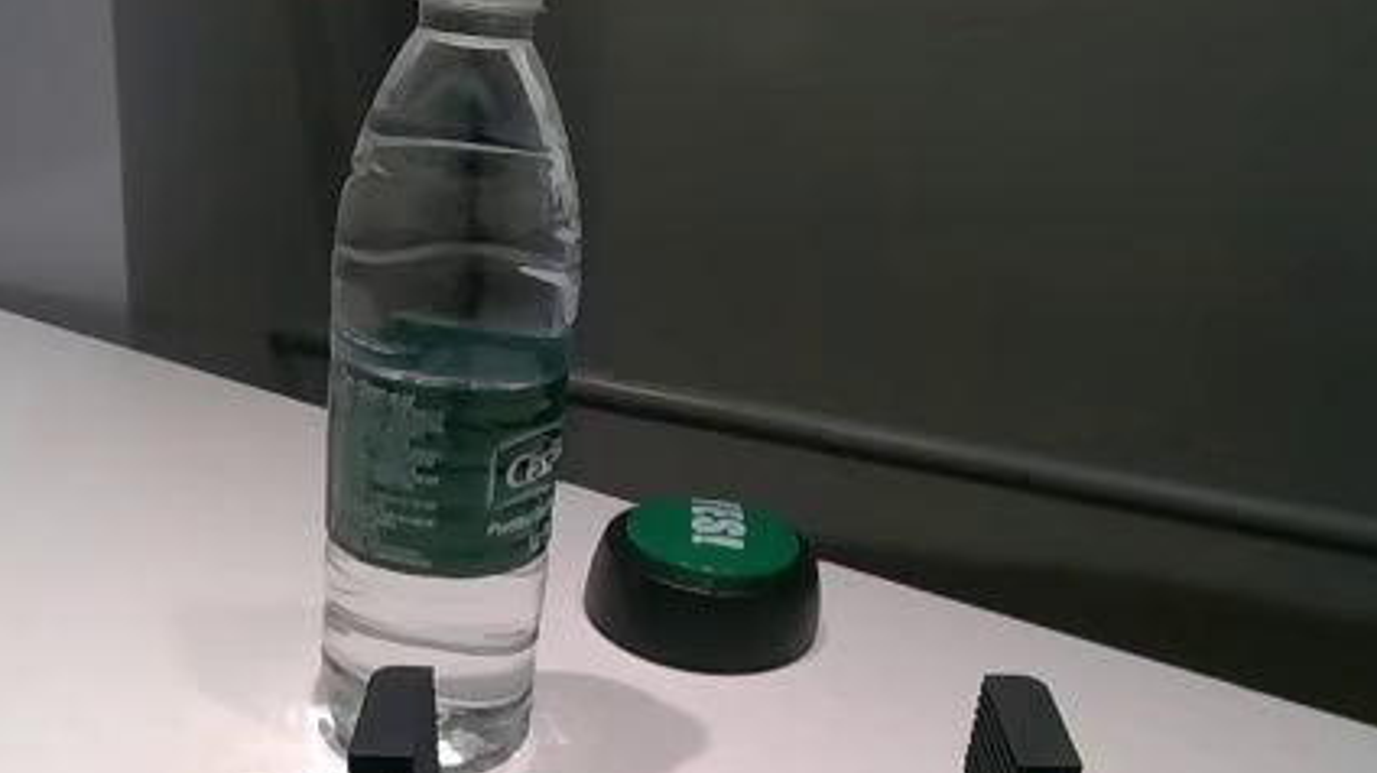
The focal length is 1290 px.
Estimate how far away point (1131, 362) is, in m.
0.886
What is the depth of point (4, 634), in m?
0.399
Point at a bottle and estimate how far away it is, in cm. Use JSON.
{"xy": [459, 202], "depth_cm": 28.5}
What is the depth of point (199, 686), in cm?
38.7
